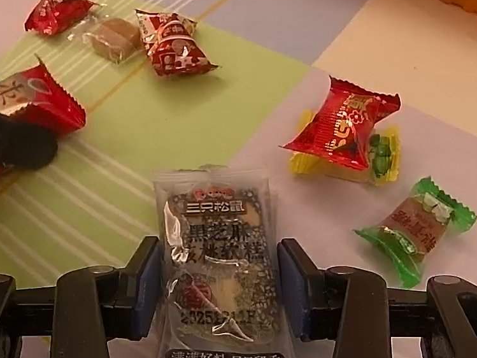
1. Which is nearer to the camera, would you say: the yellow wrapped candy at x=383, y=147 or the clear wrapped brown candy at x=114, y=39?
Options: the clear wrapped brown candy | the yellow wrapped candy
the yellow wrapped candy
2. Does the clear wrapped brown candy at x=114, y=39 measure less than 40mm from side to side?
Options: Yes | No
Yes
